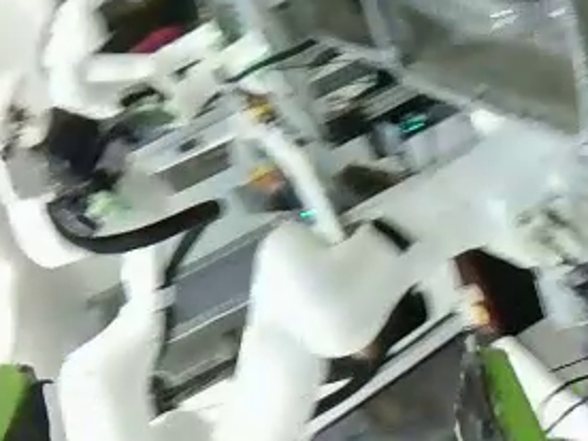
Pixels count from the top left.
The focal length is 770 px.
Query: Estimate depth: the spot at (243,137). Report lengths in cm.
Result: 291.2
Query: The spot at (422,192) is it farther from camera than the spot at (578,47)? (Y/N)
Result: Y
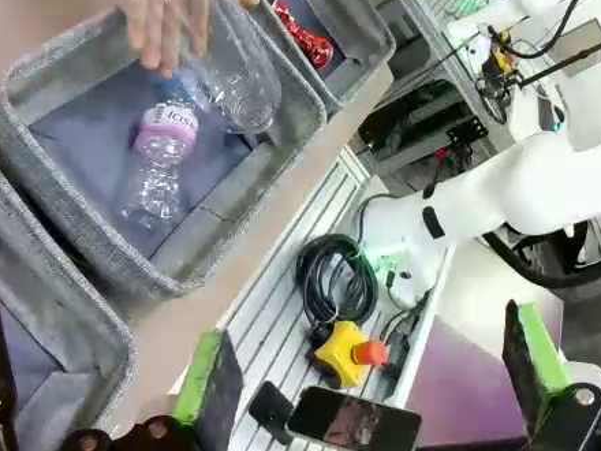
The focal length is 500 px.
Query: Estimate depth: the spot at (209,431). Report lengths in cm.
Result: 11.0
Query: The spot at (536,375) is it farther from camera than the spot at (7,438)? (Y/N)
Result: N
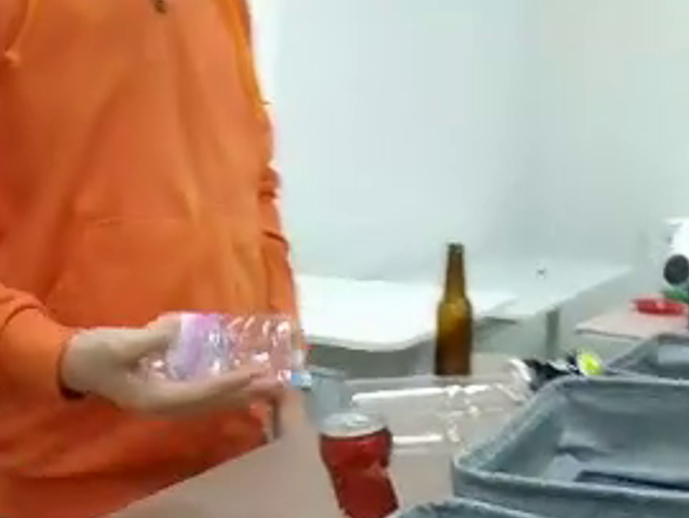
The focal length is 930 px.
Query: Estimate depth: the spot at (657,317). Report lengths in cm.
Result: 226.5
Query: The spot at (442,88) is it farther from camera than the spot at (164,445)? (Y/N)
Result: Y
